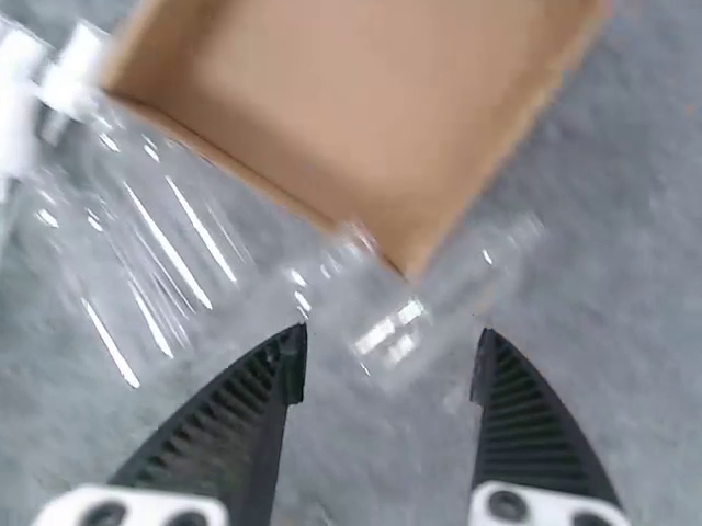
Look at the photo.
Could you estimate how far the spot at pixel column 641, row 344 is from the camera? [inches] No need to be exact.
11 inches

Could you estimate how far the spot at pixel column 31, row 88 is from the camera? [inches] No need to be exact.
10 inches

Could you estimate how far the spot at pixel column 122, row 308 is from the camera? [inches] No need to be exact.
10 inches

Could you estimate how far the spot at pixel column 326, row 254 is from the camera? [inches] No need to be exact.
10 inches

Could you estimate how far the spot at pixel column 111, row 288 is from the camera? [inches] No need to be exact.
10 inches

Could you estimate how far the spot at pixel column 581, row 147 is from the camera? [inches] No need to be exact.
10 inches

